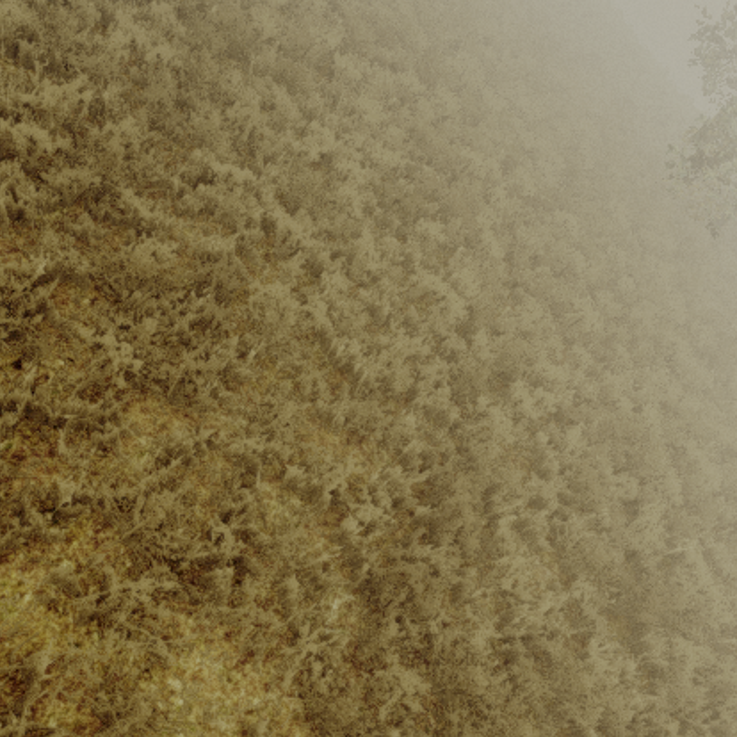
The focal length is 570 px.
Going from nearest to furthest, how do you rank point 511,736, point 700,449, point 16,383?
point 16,383, point 511,736, point 700,449

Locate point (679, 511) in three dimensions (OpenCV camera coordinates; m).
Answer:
(4.37, 1.99, 7.83)

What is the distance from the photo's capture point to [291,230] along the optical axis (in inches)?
246

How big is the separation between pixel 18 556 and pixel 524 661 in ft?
13.3

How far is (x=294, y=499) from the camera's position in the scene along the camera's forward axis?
5.18 m

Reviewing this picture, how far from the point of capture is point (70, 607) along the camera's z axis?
3939 millimetres

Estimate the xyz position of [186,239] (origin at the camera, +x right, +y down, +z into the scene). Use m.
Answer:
(-1.84, -1.34, 5.90)

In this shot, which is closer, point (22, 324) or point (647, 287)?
point (22, 324)

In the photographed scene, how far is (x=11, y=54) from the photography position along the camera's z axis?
6.00 m

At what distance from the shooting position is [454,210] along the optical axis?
8.56 meters

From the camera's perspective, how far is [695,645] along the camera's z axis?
6.83 meters

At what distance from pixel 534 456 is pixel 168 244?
16.2 feet

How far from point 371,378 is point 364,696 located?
2.83 m

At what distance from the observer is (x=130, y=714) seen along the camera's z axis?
3519 millimetres

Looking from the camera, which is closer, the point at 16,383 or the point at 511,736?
the point at 16,383

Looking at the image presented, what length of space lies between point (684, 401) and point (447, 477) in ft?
20.8

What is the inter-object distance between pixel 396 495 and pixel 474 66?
10.9m

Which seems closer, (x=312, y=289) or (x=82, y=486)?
(x=82, y=486)

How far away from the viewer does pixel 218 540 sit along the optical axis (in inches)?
178

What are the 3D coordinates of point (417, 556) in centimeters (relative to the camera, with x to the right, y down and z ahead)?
(46, 168, 524)

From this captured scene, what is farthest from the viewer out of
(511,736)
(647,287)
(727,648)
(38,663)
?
(647,287)

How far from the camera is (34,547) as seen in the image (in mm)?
4005

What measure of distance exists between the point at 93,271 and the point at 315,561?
2939mm
